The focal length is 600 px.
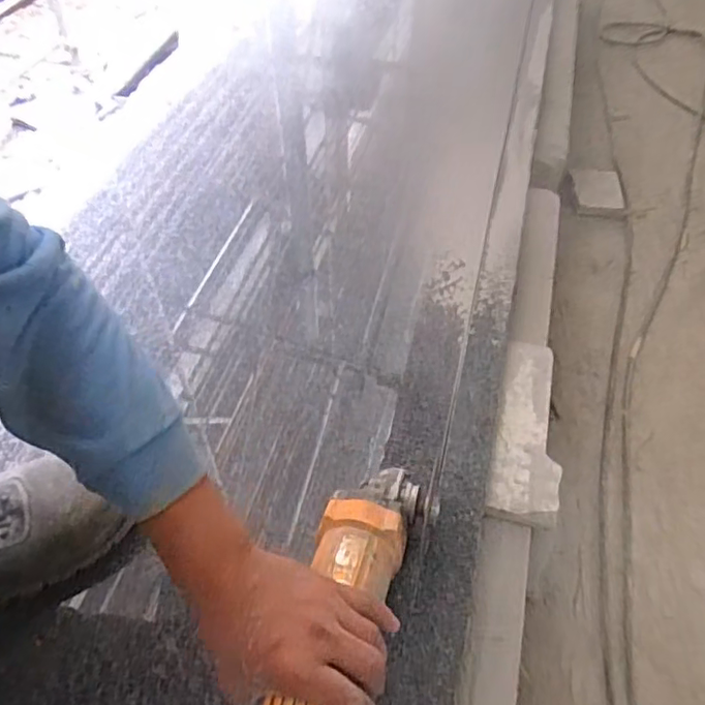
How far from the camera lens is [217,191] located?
0.917 metres

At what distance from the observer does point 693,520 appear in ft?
2.632

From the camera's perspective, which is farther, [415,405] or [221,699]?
[415,405]

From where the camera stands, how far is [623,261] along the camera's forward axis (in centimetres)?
111.1

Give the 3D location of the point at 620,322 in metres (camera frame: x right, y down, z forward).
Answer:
(0.467, -0.054, 1.024)

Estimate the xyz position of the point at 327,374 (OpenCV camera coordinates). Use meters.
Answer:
(-0.030, 0.026, 0.719)

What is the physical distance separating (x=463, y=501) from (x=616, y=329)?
0.562 meters

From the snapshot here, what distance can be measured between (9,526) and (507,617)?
46.0 centimetres

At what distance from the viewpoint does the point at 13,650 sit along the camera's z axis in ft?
1.704

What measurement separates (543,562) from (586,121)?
1.174 meters

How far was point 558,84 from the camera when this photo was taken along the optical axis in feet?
4.247

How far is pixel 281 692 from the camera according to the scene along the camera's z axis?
373mm

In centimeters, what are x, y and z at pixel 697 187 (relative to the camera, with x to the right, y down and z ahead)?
(75.5, -36.2, 127.4)

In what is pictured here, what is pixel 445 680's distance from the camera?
1.679 ft

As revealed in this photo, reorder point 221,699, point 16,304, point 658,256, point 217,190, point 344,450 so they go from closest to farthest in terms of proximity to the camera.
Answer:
point 16,304 → point 221,699 → point 344,450 → point 217,190 → point 658,256

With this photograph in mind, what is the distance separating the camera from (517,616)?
1.937 feet

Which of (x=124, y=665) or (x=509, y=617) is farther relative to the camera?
(x=509, y=617)

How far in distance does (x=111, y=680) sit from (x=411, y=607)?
0.261 meters

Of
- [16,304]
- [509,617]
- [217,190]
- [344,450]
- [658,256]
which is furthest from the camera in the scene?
[658,256]

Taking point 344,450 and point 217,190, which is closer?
point 344,450

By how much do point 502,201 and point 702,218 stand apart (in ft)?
1.855

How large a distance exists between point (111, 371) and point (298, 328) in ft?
1.300

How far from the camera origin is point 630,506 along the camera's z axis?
824 mm
